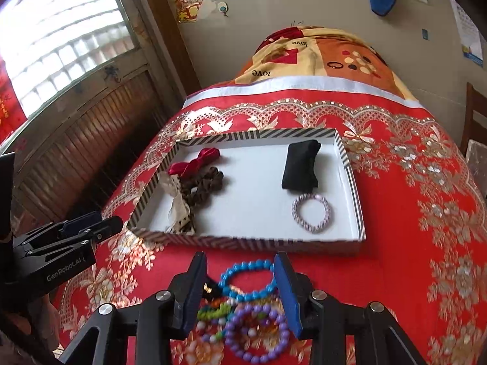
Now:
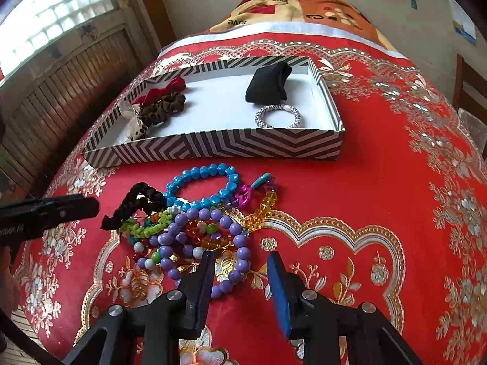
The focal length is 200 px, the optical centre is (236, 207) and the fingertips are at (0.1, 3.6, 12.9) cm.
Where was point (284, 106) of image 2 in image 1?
[315, 195]
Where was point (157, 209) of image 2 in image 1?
[215, 296]
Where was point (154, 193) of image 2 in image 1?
[211, 283]
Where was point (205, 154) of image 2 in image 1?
[251, 249]
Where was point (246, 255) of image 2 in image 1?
[287, 336]
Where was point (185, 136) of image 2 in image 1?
[237, 239]
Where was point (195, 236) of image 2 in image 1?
[251, 323]
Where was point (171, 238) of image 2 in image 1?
[234, 326]
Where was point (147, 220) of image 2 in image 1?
[208, 306]
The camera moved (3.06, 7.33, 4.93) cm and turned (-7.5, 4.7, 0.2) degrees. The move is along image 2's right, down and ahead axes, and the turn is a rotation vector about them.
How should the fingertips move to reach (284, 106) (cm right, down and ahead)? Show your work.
In image 1: (315, 195)
Lens distortion: too large to triangulate
Depth by eye ≈ 21.9 cm
Right of the camera ≈ 5.8 cm
Down from the camera ≈ -12.5 cm
Offset = (right, down, depth) - fingertips = (5.8, -12.5, 21.9) - (0.1, 3.6, 12.9) = (5.7, -16.1, 9.0) cm
Between the fingers? no
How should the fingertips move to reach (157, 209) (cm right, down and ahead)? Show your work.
In image 1: (215, 296)
Lens distortion: too large to triangulate
Depth by eye ≈ 17.3 cm
Right of the camera ≈ -7.3 cm
Down from the camera ≈ 0.2 cm
Offset = (right, down, depth) - fingertips = (-7.3, 0.2, 17.3) - (0.1, 3.6, 12.9) = (-7.4, -3.4, 4.4) cm
Between the fingers? no
